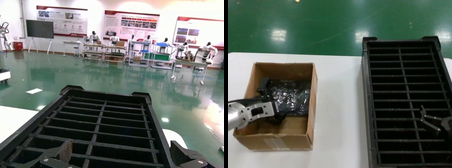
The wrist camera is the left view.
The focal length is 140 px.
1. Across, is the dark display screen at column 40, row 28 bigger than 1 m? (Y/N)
N
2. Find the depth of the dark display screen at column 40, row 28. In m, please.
~6.99 m
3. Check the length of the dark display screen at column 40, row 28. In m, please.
~1.37 m
